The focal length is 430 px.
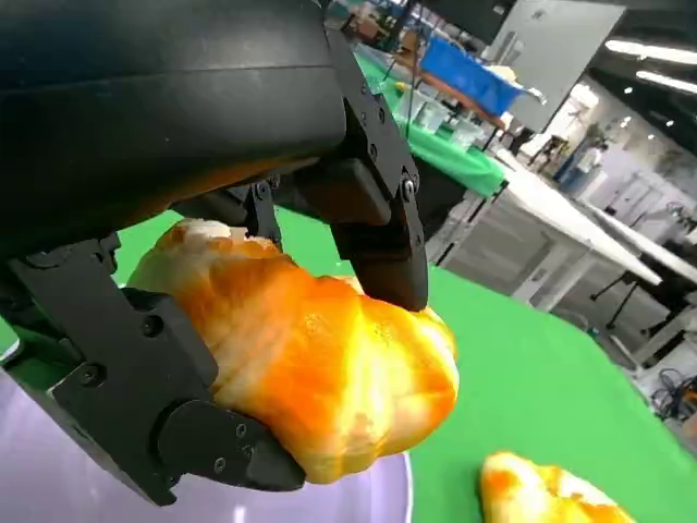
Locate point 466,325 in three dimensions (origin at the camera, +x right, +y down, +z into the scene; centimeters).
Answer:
(12.1, 6.7, 46.3)

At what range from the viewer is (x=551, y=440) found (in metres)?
0.36

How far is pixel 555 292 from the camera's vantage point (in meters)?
2.32

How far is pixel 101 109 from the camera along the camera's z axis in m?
0.06

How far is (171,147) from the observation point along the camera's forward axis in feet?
0.21

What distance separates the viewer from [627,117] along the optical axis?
5.37 m

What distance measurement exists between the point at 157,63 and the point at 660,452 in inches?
22.21

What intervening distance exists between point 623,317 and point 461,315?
3697 millimetres

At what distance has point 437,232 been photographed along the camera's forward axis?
104.3 cm

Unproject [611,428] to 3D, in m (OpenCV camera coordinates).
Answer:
(0.262, 0.169, 0.432)

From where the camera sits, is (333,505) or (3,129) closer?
(3,129)

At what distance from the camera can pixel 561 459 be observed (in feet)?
1.14

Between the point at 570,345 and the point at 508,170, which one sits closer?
the point at 570,345

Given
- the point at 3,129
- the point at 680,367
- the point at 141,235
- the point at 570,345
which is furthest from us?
the point at 680,367

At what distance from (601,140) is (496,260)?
367.1cm

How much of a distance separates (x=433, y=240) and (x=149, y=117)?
102.1cm

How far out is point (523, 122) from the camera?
3.833 ft
